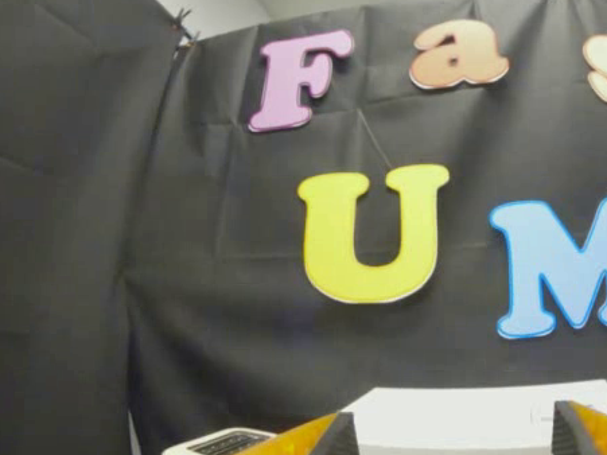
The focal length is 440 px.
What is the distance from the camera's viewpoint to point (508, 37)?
963 millimetres

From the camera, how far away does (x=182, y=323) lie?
3.391 ft

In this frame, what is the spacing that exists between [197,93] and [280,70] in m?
0.288

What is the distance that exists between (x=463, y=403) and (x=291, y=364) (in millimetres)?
419

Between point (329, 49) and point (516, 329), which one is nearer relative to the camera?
point (516, 329)

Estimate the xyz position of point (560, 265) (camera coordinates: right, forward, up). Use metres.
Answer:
(0.515, 0.757, -0.094)

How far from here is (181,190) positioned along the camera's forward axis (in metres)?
1.151

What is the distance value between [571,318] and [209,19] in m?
2.541

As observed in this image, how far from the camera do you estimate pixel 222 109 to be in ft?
4.057

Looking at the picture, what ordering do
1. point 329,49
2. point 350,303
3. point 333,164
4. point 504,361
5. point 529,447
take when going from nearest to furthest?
point 529,447, point 504,361, point 350,303, point 333,164, point 329,49

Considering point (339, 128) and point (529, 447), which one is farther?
point (339, 128)

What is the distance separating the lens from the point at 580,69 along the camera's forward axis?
33.75 inches

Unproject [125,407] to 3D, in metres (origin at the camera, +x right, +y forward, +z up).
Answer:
(-0.513, 0.991, -0.519)

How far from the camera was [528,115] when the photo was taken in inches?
34.58

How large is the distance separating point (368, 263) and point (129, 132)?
2.711ft

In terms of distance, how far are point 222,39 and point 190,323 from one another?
1051 mm

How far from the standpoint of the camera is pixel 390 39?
111.5 centimetres

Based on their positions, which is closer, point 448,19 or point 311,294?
point 311,294

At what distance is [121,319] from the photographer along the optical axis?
1.071m

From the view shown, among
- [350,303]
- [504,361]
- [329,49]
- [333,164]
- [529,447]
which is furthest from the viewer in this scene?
[329,49]

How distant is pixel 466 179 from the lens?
2.925ft

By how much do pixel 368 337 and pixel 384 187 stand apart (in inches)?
14.85

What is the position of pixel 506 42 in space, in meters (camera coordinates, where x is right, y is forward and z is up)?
(0.509, 0.960, 0.573)
